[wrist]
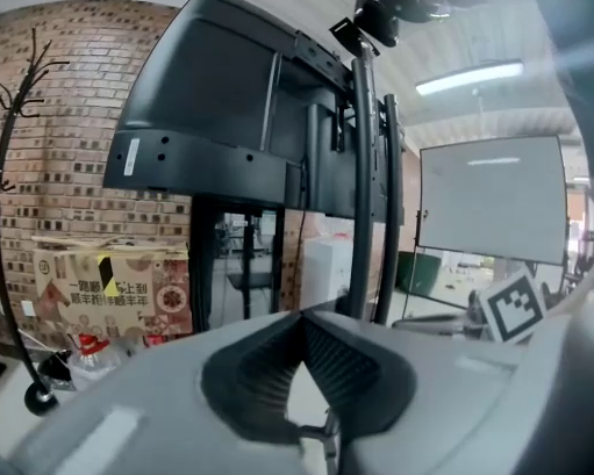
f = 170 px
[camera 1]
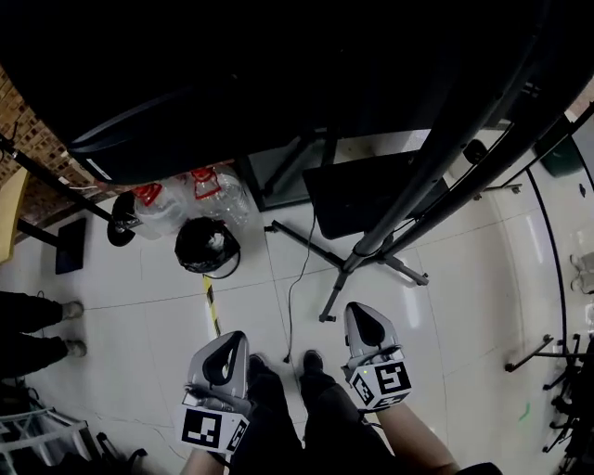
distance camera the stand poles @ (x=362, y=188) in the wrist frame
40.1 centimetres, roughly.
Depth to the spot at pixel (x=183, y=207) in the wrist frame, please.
78.9 centimetres, roughly.
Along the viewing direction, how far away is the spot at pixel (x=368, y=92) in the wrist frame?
Estimated at 37.9 centimetres.
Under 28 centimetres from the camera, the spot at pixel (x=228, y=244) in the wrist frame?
No
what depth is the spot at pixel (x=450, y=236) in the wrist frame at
It's about 116.6 centimetres away.
